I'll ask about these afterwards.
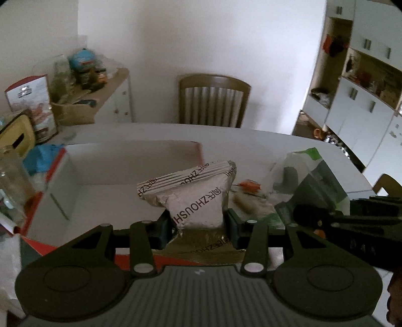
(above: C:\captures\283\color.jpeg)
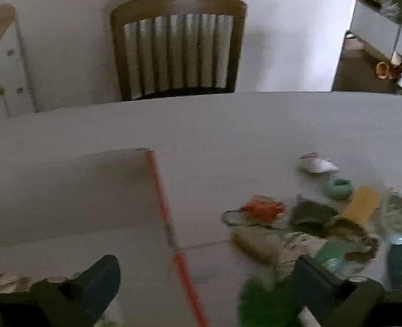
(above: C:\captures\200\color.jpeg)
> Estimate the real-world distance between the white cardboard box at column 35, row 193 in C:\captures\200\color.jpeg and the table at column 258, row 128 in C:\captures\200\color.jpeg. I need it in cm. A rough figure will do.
34
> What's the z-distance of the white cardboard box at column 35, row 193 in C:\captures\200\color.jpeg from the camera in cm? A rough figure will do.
32
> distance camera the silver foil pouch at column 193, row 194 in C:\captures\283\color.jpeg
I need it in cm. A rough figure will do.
13
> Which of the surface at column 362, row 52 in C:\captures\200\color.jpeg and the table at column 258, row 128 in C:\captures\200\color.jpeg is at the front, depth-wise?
table at column 258, row 128 in C:\captures\200\color.jpeg
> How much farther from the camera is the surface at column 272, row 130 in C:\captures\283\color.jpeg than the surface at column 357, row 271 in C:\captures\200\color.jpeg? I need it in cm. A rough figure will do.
104
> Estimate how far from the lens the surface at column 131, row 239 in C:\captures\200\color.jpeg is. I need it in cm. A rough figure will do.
37
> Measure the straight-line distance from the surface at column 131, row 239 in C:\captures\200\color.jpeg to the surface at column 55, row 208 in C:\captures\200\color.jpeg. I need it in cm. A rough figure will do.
9
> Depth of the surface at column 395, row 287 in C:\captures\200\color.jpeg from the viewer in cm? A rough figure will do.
33
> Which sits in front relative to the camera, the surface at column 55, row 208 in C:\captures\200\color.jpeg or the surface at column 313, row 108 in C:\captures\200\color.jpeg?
surface at column 55, row 208 in C:\captures\200\color.jpeg
